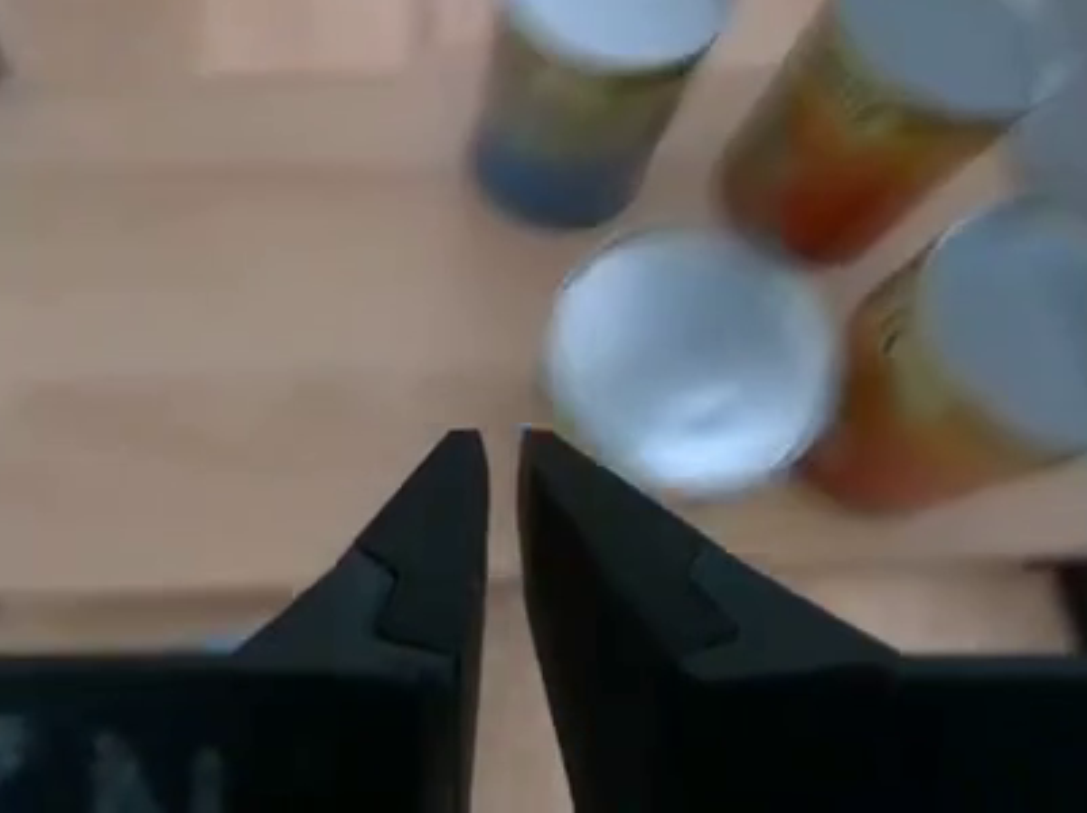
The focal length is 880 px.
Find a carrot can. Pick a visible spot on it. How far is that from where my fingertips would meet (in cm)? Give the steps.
Where the fingertips would meet: pixel (508, 474), depth ~ 10.9 cm
Carrot can: pixel (1028, 340), depth ~ 21.3 cm
Ahead = object depth - fingertip depth = 21.3 - 10.9 = 10.4 cm
Right of the fingertips ~ 13.7 cm
Down from the fingertips ~ -1.5 cm
Straight-line distance = sqrt(ahead**2 + right**2 + down**2) = sqrt(10.4**2 + 13.7**2 + (-1.5)**2) = 17.3 cm
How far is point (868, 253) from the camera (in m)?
0.329
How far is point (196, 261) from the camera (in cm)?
31.7
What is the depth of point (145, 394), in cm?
29.8
